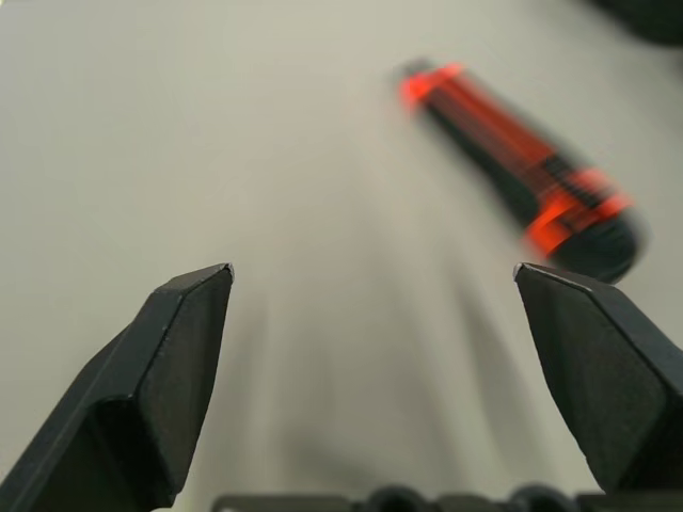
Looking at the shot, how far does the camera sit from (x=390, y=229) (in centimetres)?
16.7

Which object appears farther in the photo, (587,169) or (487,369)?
(587,169)

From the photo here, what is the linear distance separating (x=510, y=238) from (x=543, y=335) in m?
0.080

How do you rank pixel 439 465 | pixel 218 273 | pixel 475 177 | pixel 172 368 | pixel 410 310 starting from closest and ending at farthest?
pixel 172 368, pixel 218 273, pixel 439 465, pixel 410 310, pixel 475 177

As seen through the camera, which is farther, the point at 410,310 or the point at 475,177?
the point at 475,177

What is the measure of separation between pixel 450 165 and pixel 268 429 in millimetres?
131

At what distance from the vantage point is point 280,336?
14.2cm

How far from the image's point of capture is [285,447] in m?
0.123

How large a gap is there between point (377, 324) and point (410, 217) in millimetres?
49

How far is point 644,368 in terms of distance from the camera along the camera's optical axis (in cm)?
6.1

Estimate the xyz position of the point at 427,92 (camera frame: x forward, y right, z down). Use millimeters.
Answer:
(202, 42, -81)

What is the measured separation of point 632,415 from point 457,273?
94mm

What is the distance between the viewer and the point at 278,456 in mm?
122

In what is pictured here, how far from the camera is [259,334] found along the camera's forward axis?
0.142 m

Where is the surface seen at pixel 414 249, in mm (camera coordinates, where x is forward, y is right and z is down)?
(161, 29, -4)

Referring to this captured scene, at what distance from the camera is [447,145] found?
7.56 inches

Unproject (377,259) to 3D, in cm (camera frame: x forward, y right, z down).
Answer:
(15.9, 1.4, 0.0)

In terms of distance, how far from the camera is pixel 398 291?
0.499 ft

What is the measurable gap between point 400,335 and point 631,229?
9.2 cm

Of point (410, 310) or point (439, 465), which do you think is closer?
point (439, 465)

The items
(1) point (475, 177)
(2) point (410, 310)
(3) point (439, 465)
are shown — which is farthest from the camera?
(1) point (475, 177)

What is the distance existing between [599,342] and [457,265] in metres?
0.087

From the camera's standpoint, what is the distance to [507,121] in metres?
0.182
